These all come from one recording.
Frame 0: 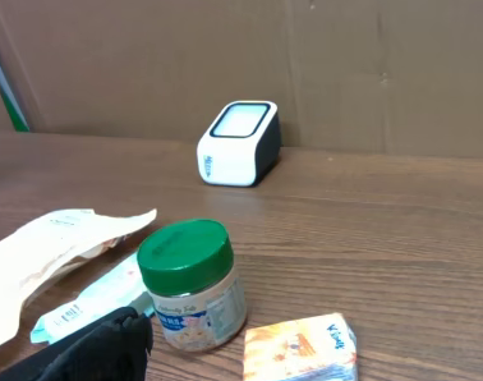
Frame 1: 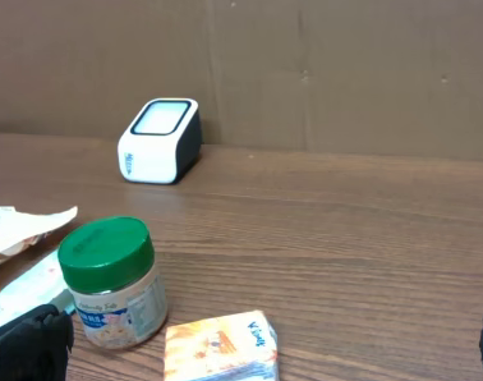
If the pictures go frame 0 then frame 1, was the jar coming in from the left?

no

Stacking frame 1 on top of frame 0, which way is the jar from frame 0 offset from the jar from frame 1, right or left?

right

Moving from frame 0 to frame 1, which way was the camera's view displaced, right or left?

right

